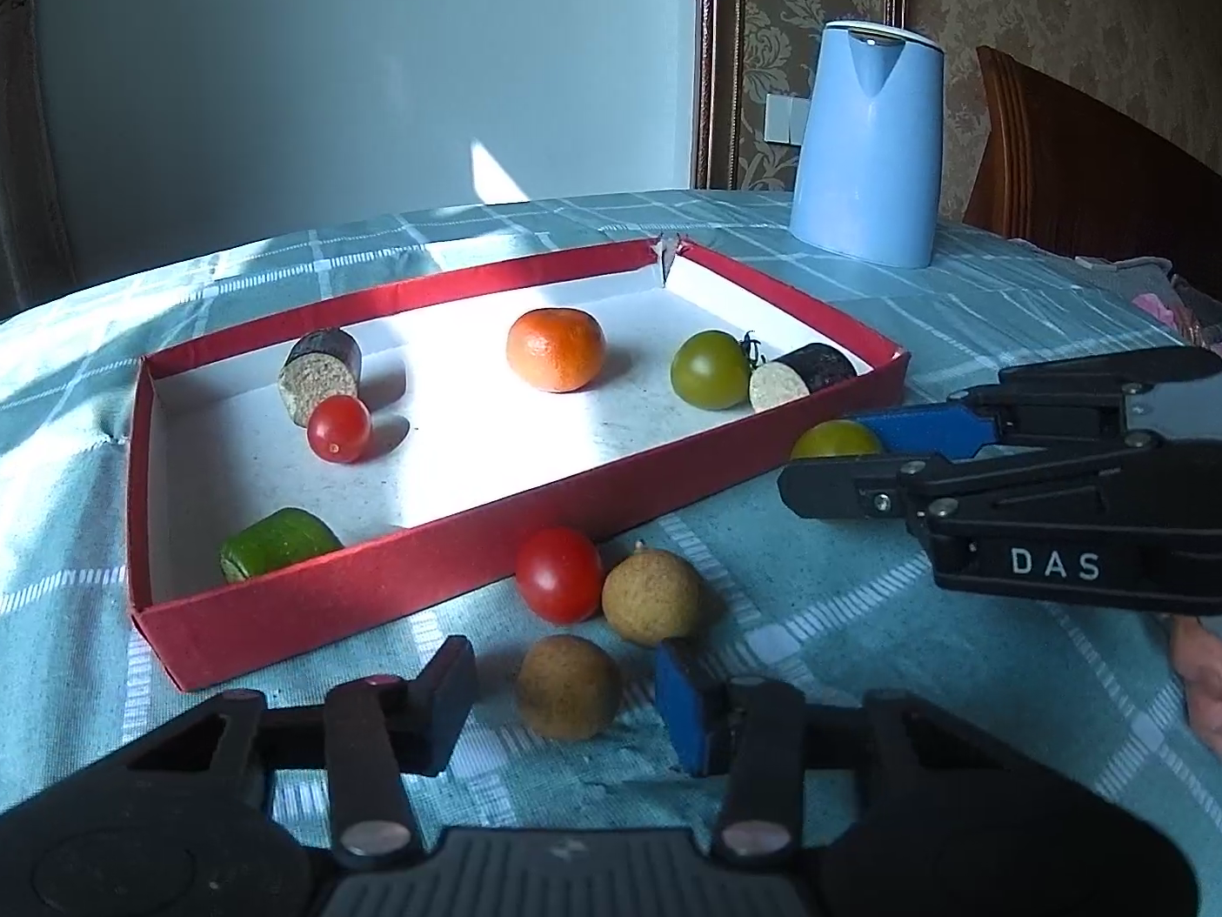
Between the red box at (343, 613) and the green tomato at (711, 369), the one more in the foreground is the red box.
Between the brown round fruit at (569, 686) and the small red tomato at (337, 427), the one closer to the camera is the brown round fruit.
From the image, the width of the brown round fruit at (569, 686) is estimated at 2.5 centimeters.
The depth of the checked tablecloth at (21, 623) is 16.5 centimeters.
